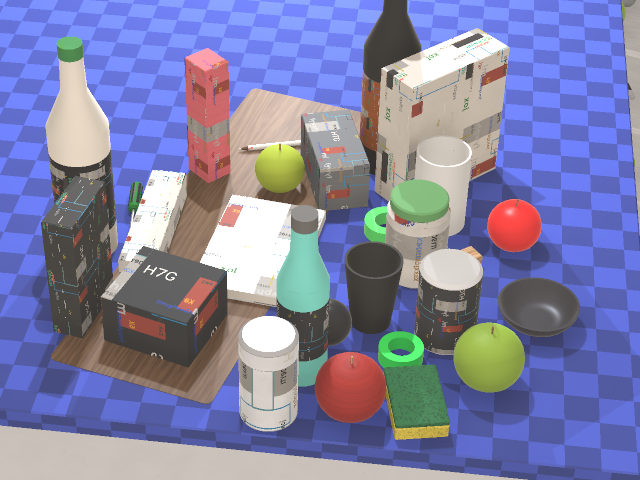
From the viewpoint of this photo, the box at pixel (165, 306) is 1.75 m away.
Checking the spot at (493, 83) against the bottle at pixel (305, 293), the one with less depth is the bottle at pixel (305, 293).
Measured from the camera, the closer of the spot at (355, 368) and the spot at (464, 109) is the spot at (355, 368).
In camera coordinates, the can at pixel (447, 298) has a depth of 1.74 m.
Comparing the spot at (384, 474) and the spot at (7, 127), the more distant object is the spot at (384, 474).
